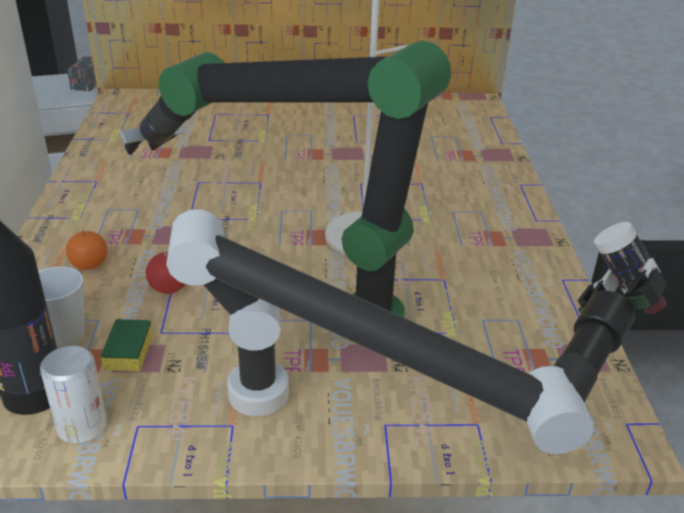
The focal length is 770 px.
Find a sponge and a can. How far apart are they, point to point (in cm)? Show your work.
Sponge: at (126, 344), depth ≈ 115.8 cm
Can: at (73, 393), depth ≈ 98.5 cm
Difference in the image plane ≈ 4.7 cm
Depth difference = 115.8 - 98.5 = 17.3 cm
Distance = √(difference in the image plane² + depth difference²) = √(4.7² + 17.3²) = 17.9 cm
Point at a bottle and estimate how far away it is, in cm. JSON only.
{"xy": [625, 256], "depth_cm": 102.1}
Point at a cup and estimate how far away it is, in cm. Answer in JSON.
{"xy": [66, 306], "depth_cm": 115.0}
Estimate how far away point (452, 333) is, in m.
1.248
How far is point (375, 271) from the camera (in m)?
1.167
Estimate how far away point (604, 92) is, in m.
3.746
